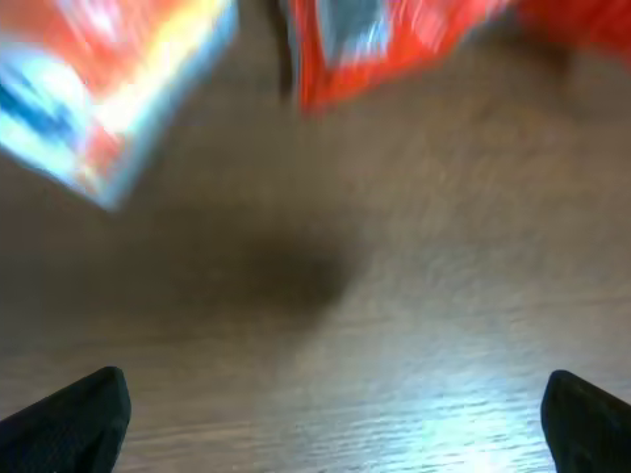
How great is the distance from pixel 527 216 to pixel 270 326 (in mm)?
104

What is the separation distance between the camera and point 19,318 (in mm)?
129

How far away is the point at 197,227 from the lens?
14.0 cm

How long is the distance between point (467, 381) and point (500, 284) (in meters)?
0.037

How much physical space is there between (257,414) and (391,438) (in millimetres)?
46

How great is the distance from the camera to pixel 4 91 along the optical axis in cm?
10.6

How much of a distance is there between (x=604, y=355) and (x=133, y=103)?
0.603 ft

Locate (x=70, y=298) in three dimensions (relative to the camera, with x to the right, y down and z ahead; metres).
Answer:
(-0.074, 0.019, 0.132)

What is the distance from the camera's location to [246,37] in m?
0.149

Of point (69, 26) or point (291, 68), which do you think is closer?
point (69, 26)

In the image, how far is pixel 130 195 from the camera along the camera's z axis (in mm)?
138

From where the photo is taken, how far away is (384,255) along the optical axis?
0.487 ft

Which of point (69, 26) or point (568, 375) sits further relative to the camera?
point (69, 26)

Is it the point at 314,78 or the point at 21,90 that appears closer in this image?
the point at 21,90

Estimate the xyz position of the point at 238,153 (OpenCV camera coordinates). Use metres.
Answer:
(-0.026, -0.028, 0.144)

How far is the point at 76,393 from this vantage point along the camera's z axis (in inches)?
3.17

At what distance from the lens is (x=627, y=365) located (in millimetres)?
160
